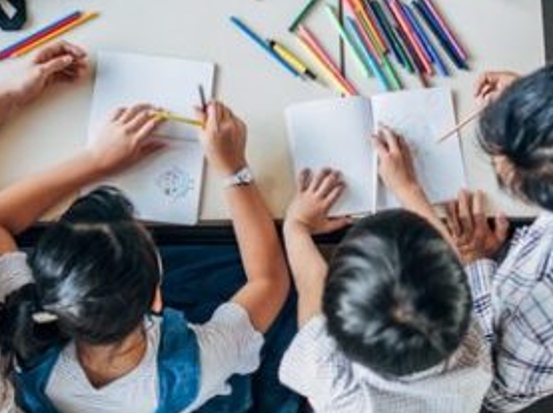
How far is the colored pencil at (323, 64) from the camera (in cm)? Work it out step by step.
Edge pixels: (298, 27), (352, 95)
Real size parallel to the image plane ~ 14.5 cm
Size in the image = sqrt((352 - 298)**2 + (95 - 27)**2) = 87 px
Focal length ~ 920 px
Distance = focal length * real size / size in the image = 920 * 14.5 / 87 = 153.3 cm
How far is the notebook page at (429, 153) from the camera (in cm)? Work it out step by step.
Edge pixels: (433, 86), (433, 204)
Real size parallel to the image plane ~ 19.4 cm
Size in the image = 204 - 86 = 118 px
Distance = focal length * real size / size in the image = 920 * 19.4 / 118 = 151.3 cm
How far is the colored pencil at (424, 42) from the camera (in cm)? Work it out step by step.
Edge pixels: (400, 0), (447, 77)
Real size parallel to the image plane ~ 15.4 cm
Size in the image = sqrt((447 - 400)**2 + (77 - 0)**2) = 90 px
Distance = focal length * real size / size in the image = 920 * 15.4 / 90 = 157.4 cm
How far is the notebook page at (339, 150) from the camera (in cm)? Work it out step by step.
Edge pixels: (335, 97), (335, 215)
Real size parallel to the image plane ~ 19.6 cm
Size in the image = 215 - 97 = 118 px
Distance = focal length * real size / size in the image = 920 * 19.6 / 118 = 152.8 cm
